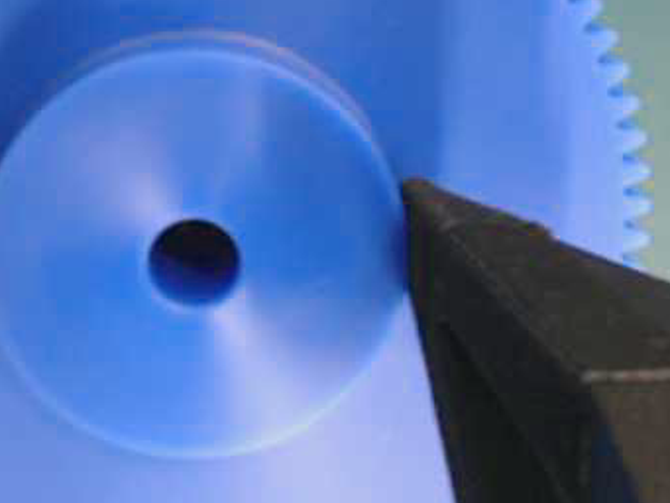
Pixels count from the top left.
Which one is closer to the lens, point [661, 30] or point [452, 470], in this image? point [452, 470]
How far is it from point [661, 30] over to point [452, 470] (cm)? Just the number. 7
Camera-to-point [152, 419] range (cm)? Just the number. 16
Tell me the distance from the viewpoint to point [470, 407]. Answer in cm. Just the number. 14
What's the distance from my viewpoint to point [437, 393] (cm)? Just the number. 16
Can you tell how far point [295, 111] is from the camera (cm)? Just the number. 15
